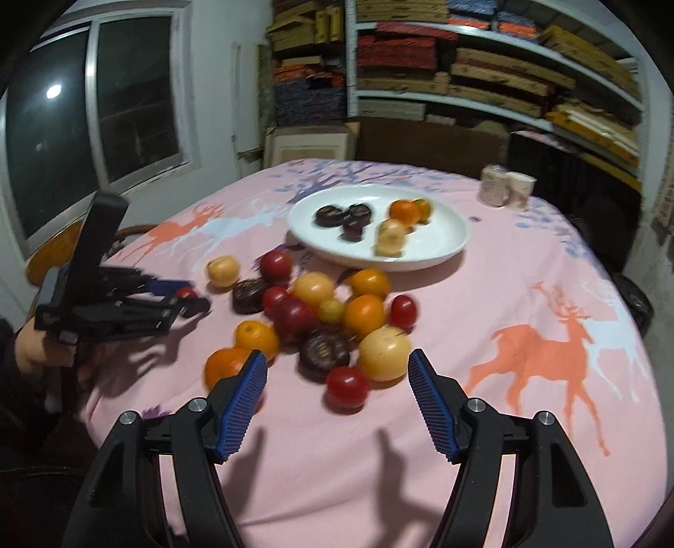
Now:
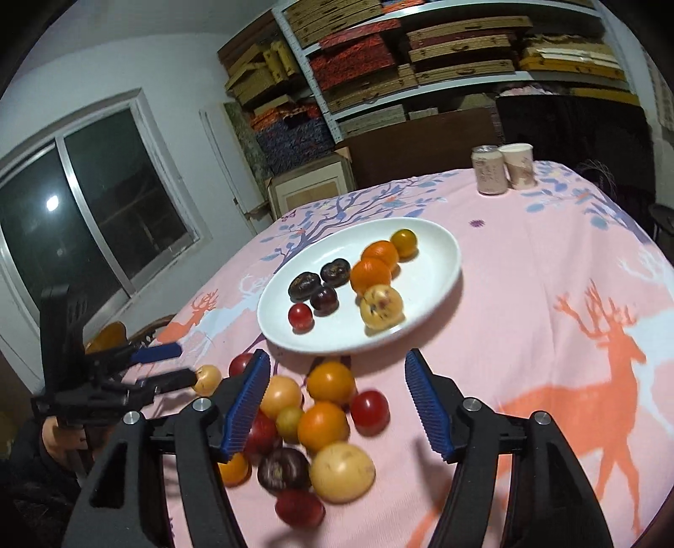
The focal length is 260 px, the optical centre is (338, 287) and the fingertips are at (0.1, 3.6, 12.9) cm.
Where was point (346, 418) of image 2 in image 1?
[383, 315]
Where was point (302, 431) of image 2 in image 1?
[348, 317]
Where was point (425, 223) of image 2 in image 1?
[439, 203]
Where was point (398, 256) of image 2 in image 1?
[419, 216]
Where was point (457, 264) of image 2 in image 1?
[465, 239]
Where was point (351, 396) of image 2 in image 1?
[384, 300]
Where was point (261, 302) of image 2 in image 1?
[291, 217]
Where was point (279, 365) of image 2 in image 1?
[305, 271]
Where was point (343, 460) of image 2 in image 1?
[394, 340]
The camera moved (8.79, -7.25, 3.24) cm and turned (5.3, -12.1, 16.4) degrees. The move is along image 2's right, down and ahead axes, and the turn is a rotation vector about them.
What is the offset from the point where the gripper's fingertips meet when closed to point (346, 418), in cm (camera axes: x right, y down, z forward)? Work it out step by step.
Match in image 1: (383, 315)
Lens distortion: small
With the camera's turn undone = (383, 315) rotated by (-5.3, 12.1, -16.4) degrees = (453, 319)
Disparity in x = 453 - 346 = 107 px
Pixels from centre = 453 - 338 = 115 px
Depth = (focal length × move right - pixels from centre × move ahead) / disparity = (260 × 8.79 - 115 × 3.24) / 107 = (2285.4 - 372.6) / 107 = 1912.8 / 107 = 17.9 cm
Right of the camera ≈ 0.6 cm
Down from the camera ≈ 9.9 cm
Offset = (right, down, depth) - fingertips = (0.6, 9.9, 17.9) - (0.1, 3.6, 12.9) = (0.5, 6.3, 5.0) cm
Between the fingers? no
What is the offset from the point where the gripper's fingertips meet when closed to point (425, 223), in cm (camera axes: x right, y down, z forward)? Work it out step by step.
Match in image 1: (439, 203)
Lens distortion: too large to triangulate
Estimated depth ≈ 33.3 cm
Right of the camera ≈ 11.8 cm
Down from the camera ≈ -8.7 cm
Offset = (right, down, depth) - fingertips = (11.8, -8.7, 33.3) - (0.1, 3.6, 12.9) = (11.7, -12.3, 20.4) cm
Between the fingers? no
